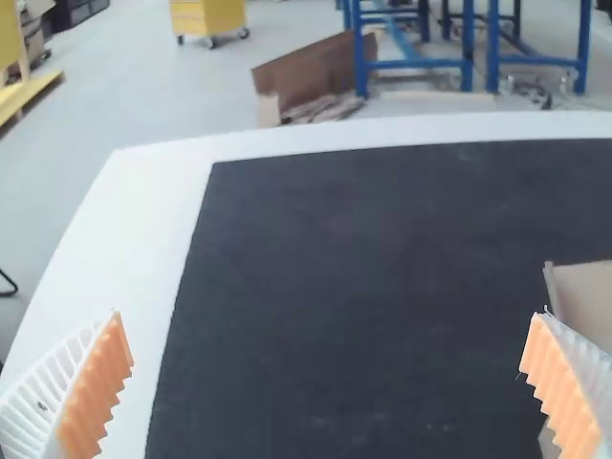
greater camera distance (the spot at (79, 160), the spot at (183, 366)):
spot at (79, 160)
the spot at (283, 103) depth value (feet):
9
straight-line distance the spot at (430, 110) to the spot at (38, 148) (feet):
8
